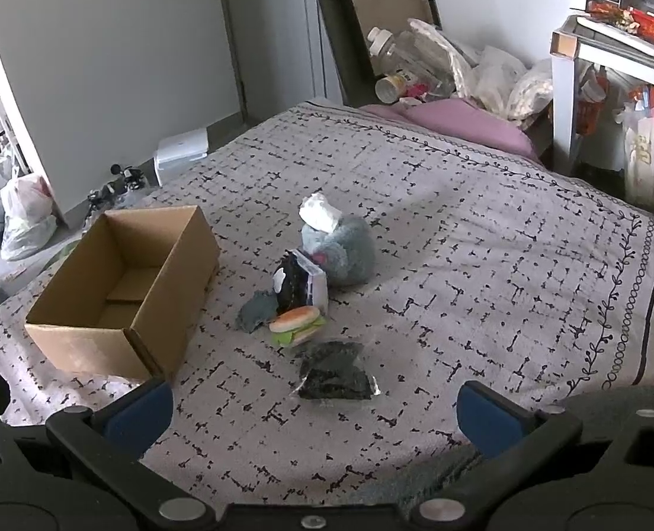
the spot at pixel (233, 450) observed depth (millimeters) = 344
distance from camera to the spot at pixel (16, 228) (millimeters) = 1258
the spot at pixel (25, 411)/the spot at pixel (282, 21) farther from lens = spot at pixel (282, 21)
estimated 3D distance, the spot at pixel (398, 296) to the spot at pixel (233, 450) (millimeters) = 223
